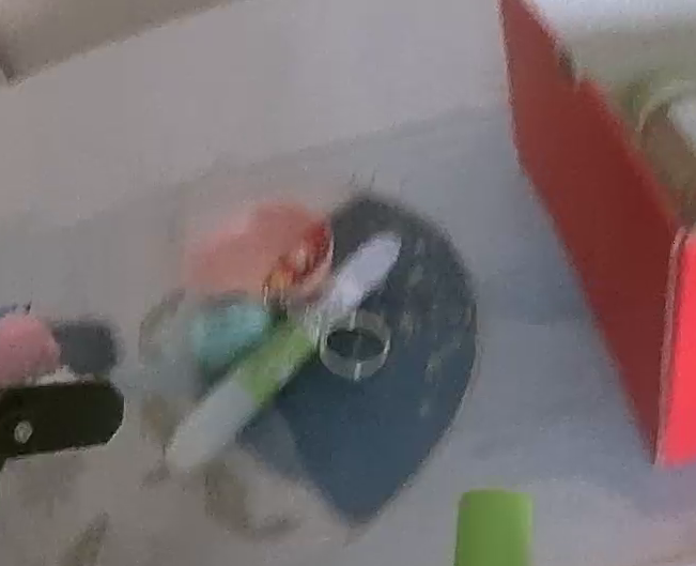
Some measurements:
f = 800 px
Operator: how far away is point (93,13) from the camera in this shot
I need it in millimetres. Digits only.
Robot: 1311
Operator: how far away is point (82,2) from the camera in this shot
I need it in millimetres. Digits only.
Robot: 1296
Operator: how far away is point (417,471) from the camera in this shot
I need it in millimetres. Digits only.
Robot: 288
Operator: how far away is point (110,402) from the camera in this shot
I need it in millimetres. Digits only.
Robot: 221
Operator: how far away is point (88,9) from the camera in this shot
I need it in millimetres. Digits only.
Robot: 1306
Operator: how far away is point (360,186) from the camera in this shot
I need it in millimetres. Digits only.
Robot: 429
